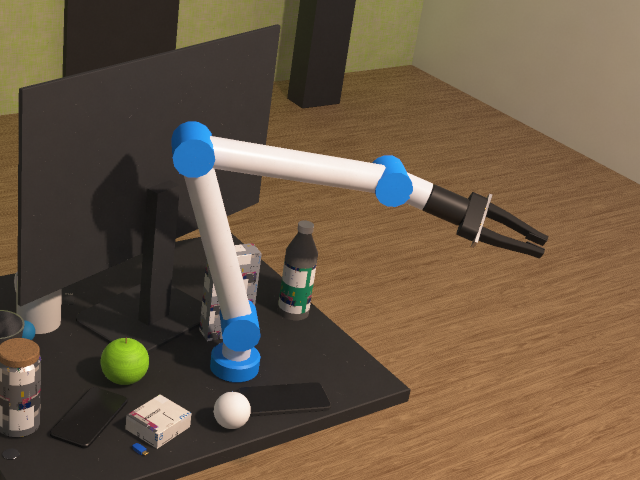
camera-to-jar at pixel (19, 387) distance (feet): 5.3
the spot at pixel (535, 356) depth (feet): 10.8
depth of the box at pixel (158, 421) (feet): 5.6
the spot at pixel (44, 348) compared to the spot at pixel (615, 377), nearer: spot at pixel (44, 348)
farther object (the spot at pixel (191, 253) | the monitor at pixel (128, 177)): spot at pixel (191, 253)
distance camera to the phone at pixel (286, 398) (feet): 6.0
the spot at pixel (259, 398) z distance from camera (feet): 6.0
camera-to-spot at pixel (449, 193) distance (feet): 6.1
